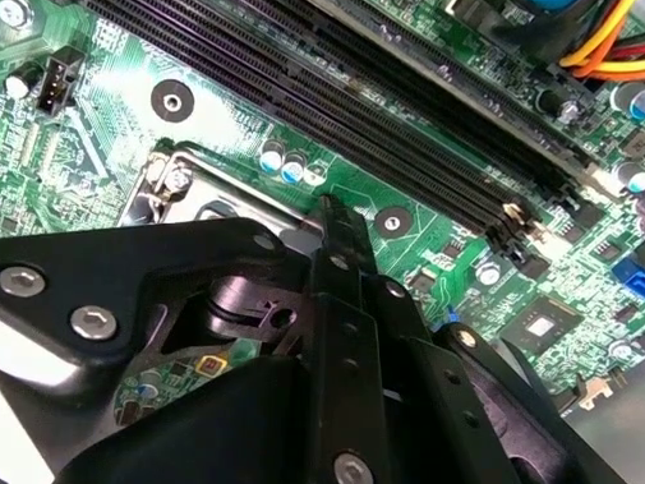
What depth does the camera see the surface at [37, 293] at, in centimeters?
6.9 centimeters.

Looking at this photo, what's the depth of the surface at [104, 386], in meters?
0.069 meters.

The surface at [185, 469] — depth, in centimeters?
6.1 centimeters.

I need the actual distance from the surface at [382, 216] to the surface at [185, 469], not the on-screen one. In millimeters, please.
112 millimeters.

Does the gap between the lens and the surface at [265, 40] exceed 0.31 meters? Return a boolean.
False

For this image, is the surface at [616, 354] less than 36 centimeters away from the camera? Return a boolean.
True

